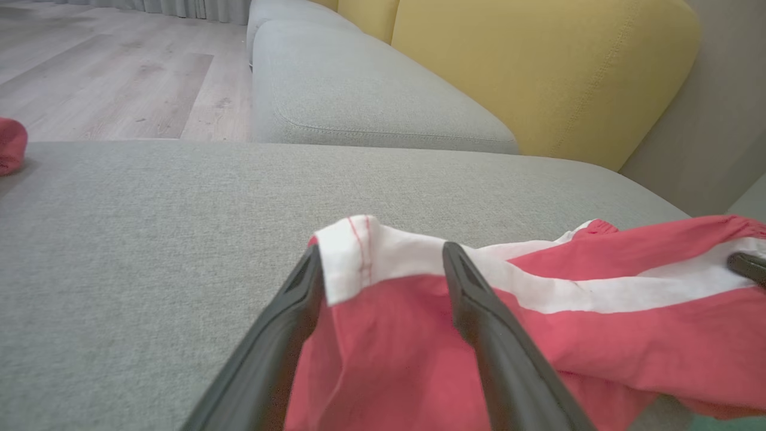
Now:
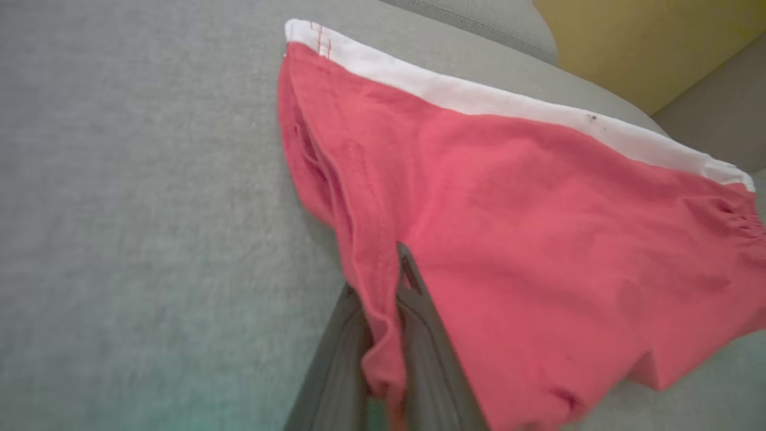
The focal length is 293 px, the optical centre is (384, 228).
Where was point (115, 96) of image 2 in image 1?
[172, 264]
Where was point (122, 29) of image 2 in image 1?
[175, 219]
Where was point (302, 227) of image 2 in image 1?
hidden
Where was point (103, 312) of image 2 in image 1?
[168, 401]
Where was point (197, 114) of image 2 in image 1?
[222, 265]
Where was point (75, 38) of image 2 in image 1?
[147, 231]
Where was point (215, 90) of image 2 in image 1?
[233, 247]
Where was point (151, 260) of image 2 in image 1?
[196, 364]
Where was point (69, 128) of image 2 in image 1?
[146, 289]
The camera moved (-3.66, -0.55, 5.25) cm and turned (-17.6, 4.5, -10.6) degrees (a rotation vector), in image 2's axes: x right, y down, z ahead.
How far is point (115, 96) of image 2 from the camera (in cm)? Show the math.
Same point in image 1: (172, 264)
Lens distortion: too large to triangulate
Depth by eye ≈ 10.0 cm
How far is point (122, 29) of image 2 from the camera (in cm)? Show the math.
Same point in image 1: (175, 219)
Lens distortion: too large to triangulate
Depth by eye ≈ 11.6 cm
